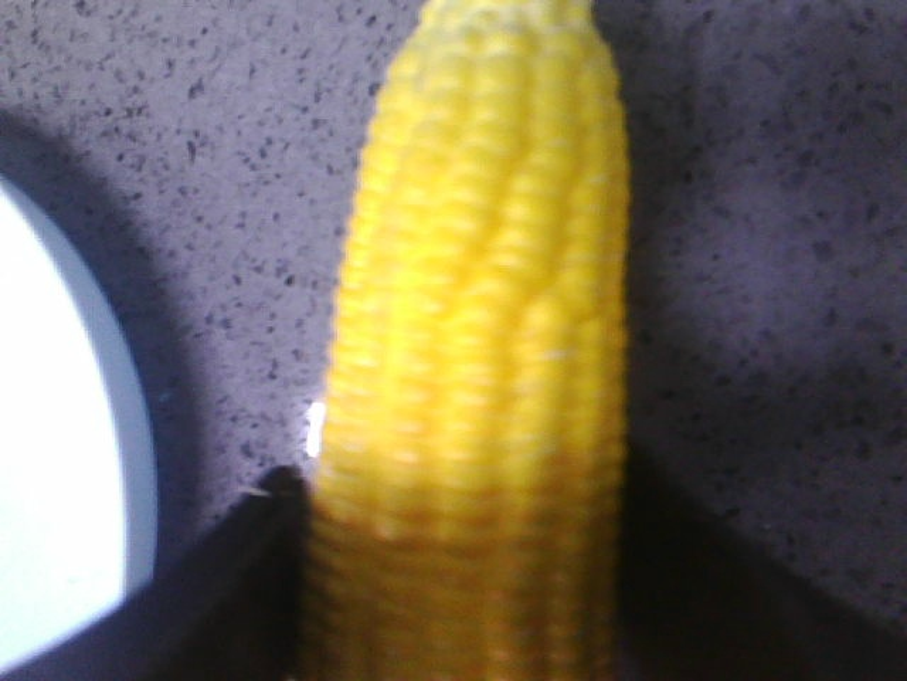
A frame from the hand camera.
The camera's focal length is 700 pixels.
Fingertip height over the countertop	2.1 centimeters
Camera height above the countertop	13.3 centimeters
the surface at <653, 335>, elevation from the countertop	0.0 centimeters
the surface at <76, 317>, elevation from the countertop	1.7 centimeters
